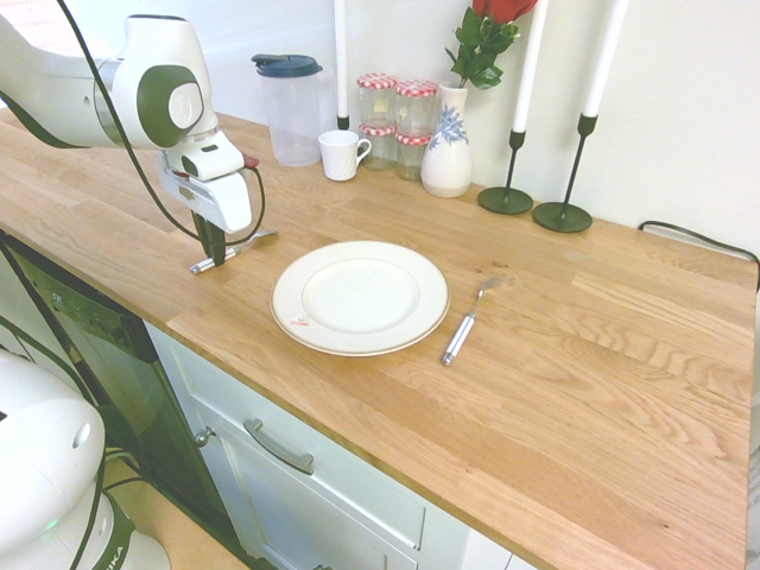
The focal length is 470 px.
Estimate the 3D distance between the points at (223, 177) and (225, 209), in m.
0.04
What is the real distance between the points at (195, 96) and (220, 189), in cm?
11.3
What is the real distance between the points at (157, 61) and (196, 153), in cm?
11.8
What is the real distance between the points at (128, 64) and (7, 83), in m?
0.11
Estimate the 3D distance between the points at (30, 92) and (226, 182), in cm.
21.4
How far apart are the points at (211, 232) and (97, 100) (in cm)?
24.9
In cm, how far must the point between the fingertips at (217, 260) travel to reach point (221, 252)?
2.6
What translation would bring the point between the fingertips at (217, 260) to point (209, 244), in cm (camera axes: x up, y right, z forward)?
2.4, 0.0, -3.6
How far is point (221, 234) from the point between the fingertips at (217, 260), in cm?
5.9
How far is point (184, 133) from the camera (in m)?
0.53
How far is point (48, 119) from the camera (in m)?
0.49
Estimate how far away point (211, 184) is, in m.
0.60
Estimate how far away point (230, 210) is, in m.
0.62
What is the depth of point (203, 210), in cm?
66.1
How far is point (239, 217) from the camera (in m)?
0.63
